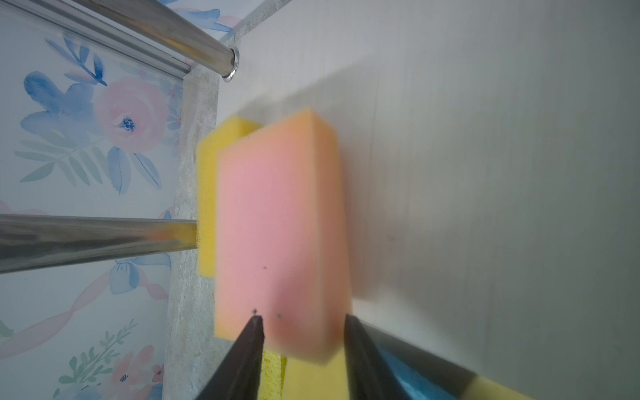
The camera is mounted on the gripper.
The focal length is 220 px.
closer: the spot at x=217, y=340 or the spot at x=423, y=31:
the spot at x=423, y=31
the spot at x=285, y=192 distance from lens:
10.9 cm
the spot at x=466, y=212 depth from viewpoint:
9.2 cm
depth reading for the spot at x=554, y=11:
7.9 cm
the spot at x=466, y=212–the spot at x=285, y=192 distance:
7.8 cm
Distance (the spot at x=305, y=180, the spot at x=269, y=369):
22.1 cm
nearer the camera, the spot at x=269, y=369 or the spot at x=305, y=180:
the spot at x=305, y=180
